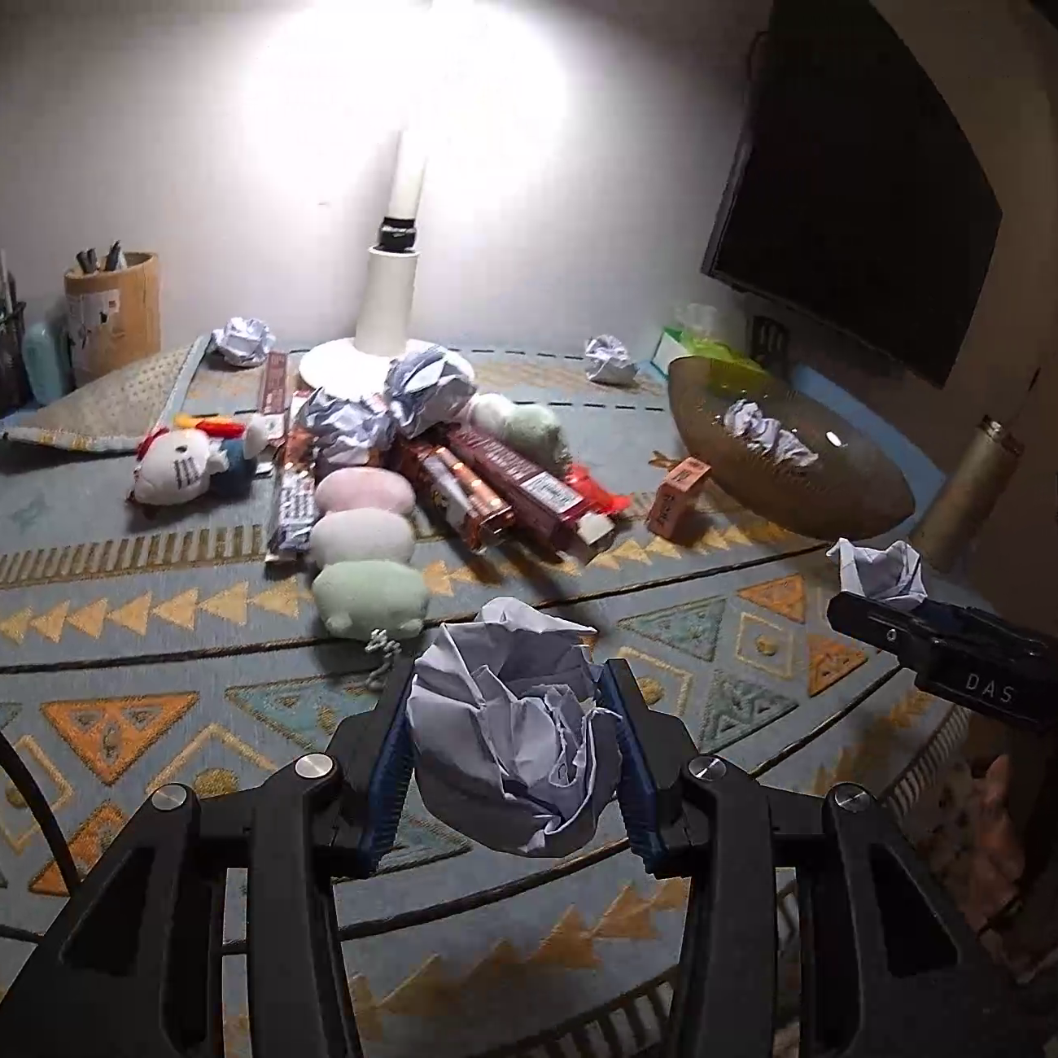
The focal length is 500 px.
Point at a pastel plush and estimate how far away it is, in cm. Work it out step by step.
Location: (356, 534)
Edge pixels: (310, 538), (414, 535)
Size in the image = √((414 − 310)² + (538 − 535)²) = 104 px
Physical size ≈ 5.2 cm
Depth = focal length × physical size ÷ size in the image = 500 × 5.2 ÷ 104 = 25.0 cm
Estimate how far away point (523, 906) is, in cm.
14.7
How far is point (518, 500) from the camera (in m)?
0.26
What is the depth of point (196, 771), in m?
0.15
